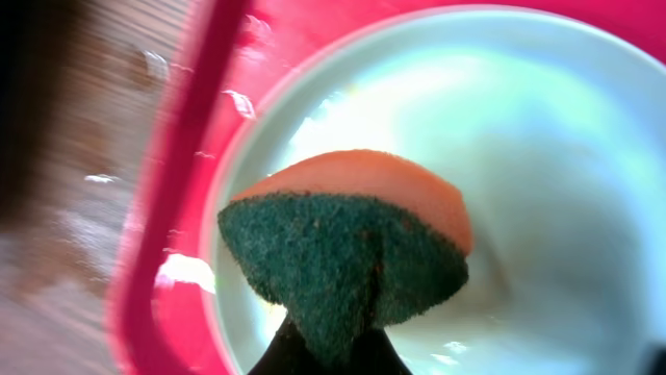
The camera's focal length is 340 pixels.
side-to-side offset of the wet red tray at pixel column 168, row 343 from fingertips
Give it in millimeters. No need to be exact. Return JSON. Use signs: + is left.
Answer: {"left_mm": 80}
Along the gripper's pointing direction, would the wet red tray lie beyond a 90mm advance? Return JSON.
Answer: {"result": false}
Self-check: in my camera frame, up or down to aim at the wet red tray? Return JSON.
Answer: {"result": "down"}
